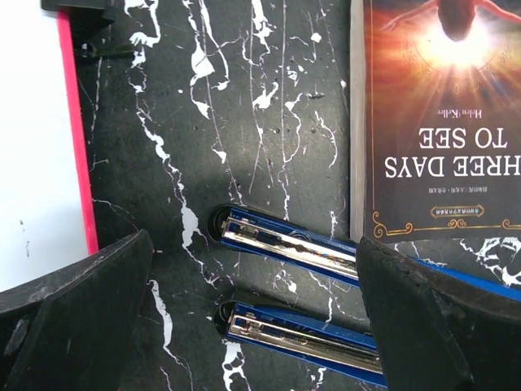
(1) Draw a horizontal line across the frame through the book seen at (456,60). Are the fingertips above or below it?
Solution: Below.
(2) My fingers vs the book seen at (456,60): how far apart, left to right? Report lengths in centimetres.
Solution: Right by 13.5 cm.
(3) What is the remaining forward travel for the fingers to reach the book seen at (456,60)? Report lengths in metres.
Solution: 0.136 m.
